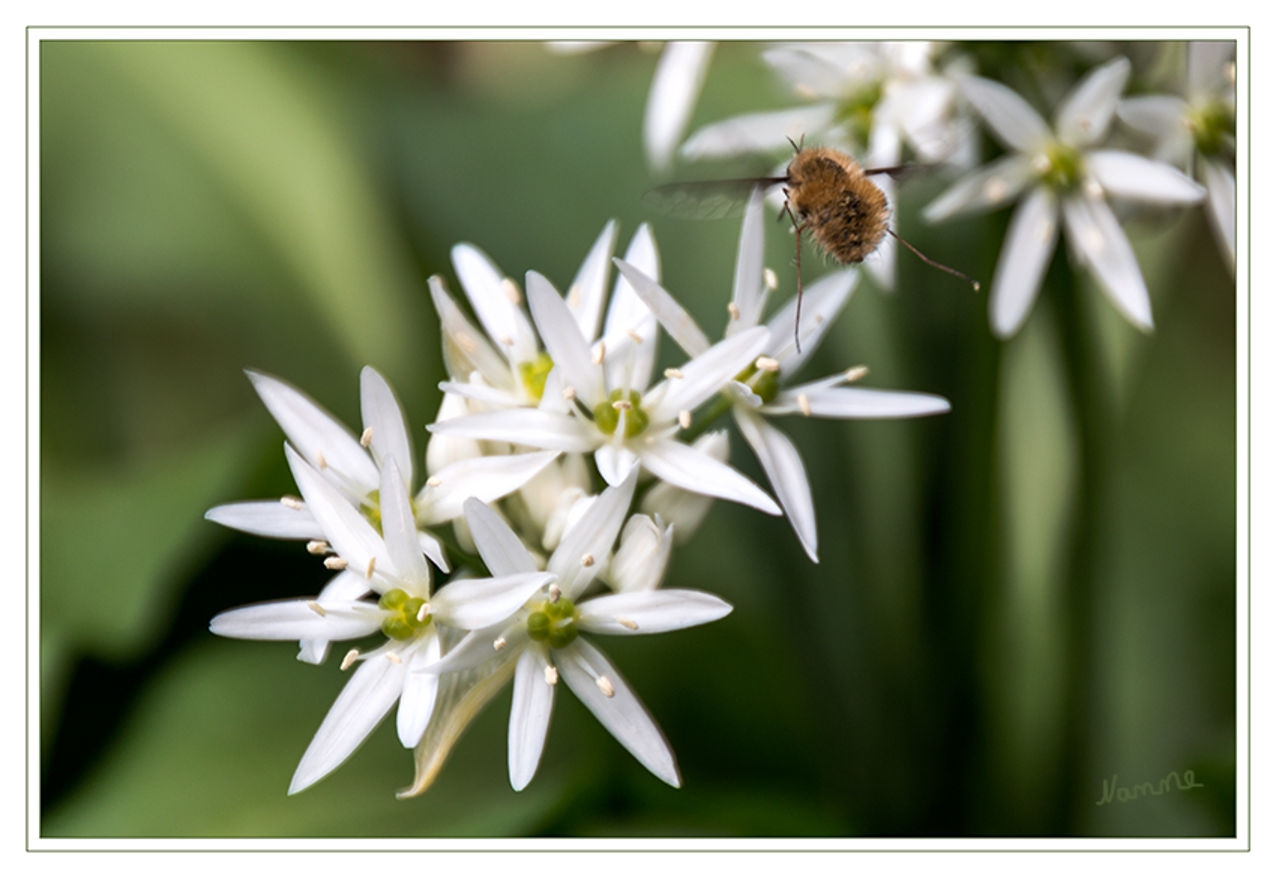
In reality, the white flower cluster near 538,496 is four centimetres wide.
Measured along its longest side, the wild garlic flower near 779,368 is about two centimetres.
